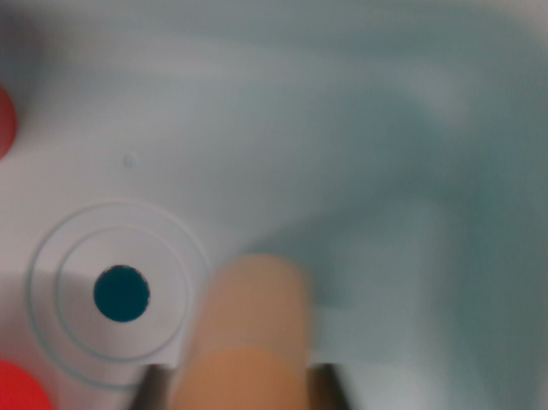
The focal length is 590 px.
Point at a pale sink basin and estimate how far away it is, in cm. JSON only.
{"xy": [316, 121], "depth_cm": 17.8}
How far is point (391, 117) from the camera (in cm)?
17.6
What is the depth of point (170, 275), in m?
0.184
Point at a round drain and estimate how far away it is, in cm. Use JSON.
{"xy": [121, 294], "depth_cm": 18.6}
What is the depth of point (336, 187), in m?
0.179
